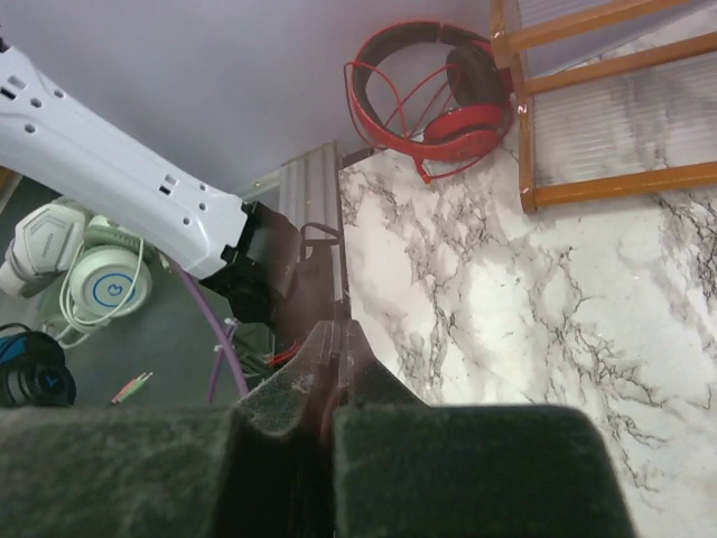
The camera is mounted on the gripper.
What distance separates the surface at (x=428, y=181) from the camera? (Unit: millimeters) 496 mm
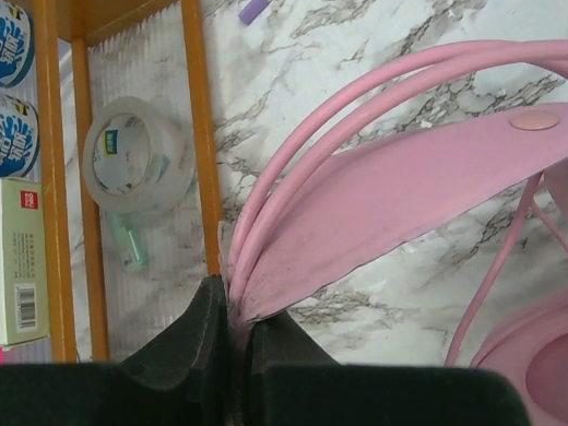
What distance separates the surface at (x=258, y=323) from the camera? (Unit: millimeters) 98 mm
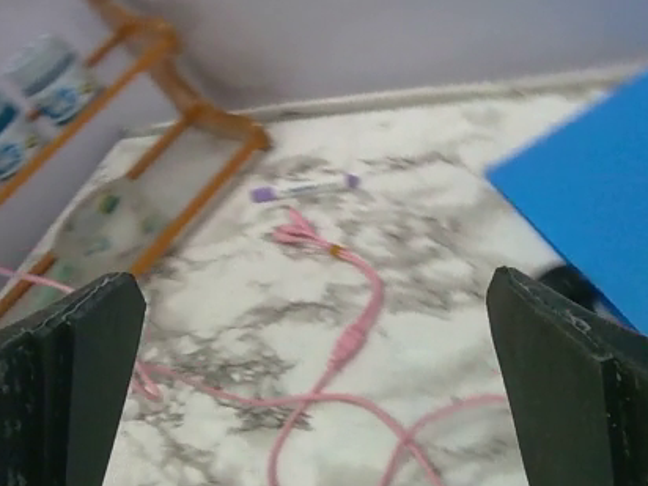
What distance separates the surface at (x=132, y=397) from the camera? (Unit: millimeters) 546 mm
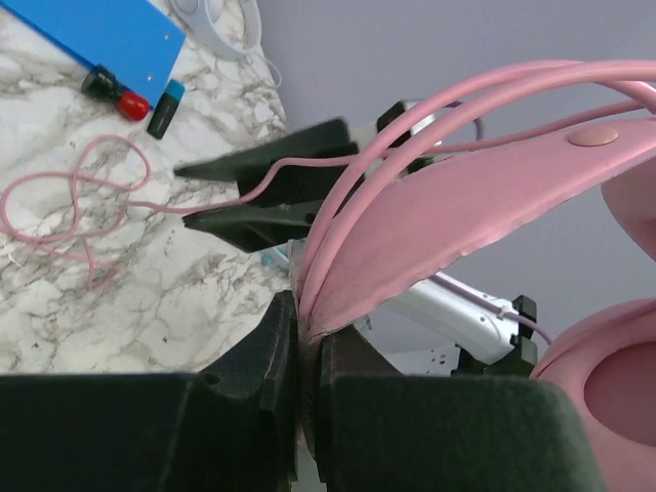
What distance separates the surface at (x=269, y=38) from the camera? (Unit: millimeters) 869 mm
